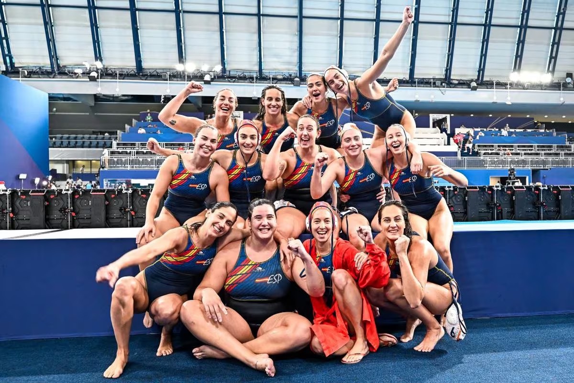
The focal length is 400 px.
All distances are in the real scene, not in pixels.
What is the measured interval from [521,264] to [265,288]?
2.32 meters

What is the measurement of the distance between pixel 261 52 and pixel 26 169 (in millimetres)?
9997

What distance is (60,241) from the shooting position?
3.10 meters

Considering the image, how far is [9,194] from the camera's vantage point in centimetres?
866

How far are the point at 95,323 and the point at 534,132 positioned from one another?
21796 millimetres

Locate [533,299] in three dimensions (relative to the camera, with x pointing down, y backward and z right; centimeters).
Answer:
(94, -345, 215)

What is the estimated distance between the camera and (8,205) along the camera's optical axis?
8.65m

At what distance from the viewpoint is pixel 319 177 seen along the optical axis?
293cm

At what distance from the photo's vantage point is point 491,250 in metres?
3.42

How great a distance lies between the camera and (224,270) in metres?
2.66

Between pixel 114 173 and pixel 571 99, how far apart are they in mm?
20542

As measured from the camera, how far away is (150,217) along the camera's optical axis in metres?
2.92

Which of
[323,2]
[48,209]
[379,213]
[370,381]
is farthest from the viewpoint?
[323,2]

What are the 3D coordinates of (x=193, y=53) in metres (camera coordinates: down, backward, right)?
(-5.89, -16.91, -3.99)

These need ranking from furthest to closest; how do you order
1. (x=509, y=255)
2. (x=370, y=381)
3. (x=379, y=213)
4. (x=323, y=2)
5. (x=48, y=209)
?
1. (x=323, y=2)
2. (x=48, y=209)
3. (x=509, y=255)
4. (x=379, y=213)
5. (x=370, y=381)

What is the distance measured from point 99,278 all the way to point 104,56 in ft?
55.8

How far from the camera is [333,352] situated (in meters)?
2.47

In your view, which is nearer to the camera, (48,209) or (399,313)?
(399,313)

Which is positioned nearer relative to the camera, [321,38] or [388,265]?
[388,265]

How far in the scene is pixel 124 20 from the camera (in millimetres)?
15859

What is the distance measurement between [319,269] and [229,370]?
0.83 metres

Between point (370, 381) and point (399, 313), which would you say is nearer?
point (370, 381)

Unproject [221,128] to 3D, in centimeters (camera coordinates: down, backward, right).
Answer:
(-59, -374, -62)
